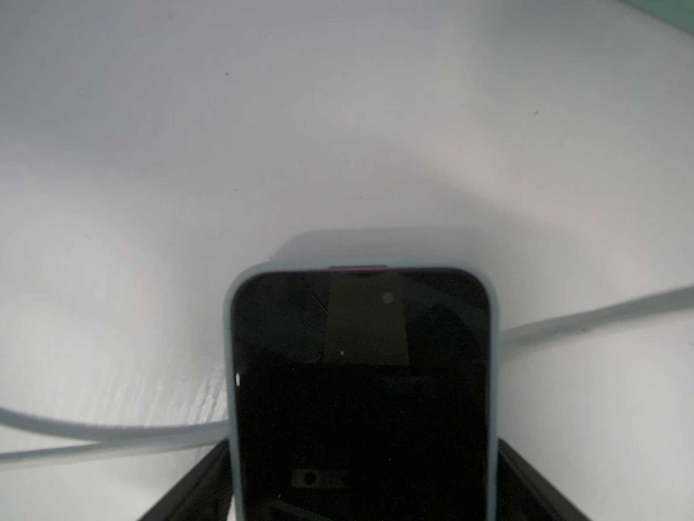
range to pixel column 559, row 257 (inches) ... 3.5
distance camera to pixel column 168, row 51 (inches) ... 3.7
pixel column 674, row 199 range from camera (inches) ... 3.3
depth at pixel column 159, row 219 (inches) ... 3.7
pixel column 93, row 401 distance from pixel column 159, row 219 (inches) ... 2.4
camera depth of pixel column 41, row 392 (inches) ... 3.8
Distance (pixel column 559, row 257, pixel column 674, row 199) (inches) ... 1.5
